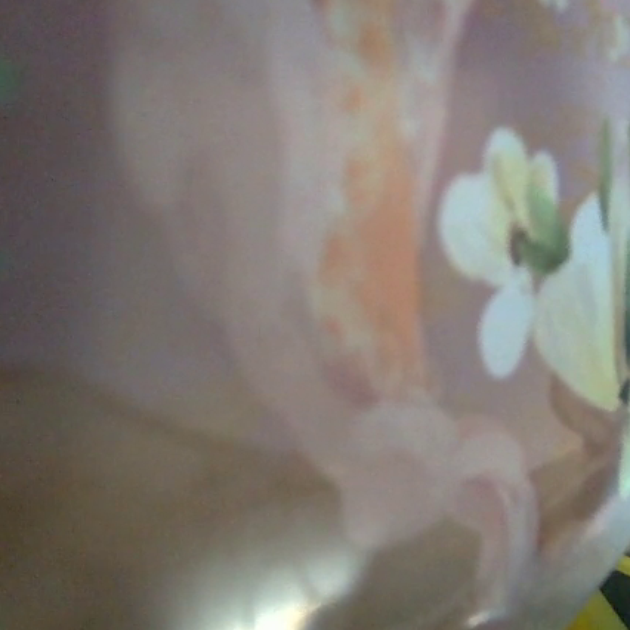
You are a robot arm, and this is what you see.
The distance from the gripper fingertips to the pink tin at [512, 259] is what in cm?
=> 5.5 cm.
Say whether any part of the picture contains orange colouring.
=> Yes, there is an orange patch in the upper middle.
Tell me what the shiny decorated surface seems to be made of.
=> It looks like printed metal, though the blur makes it hard to be certain.
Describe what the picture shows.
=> It is a blurry close-up of a shiny, pinkish surface decorated with pale flowers and an orange patch, with a bit of yellow and black at the lower right corner.
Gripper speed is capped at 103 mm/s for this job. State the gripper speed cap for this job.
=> 103 mm/s
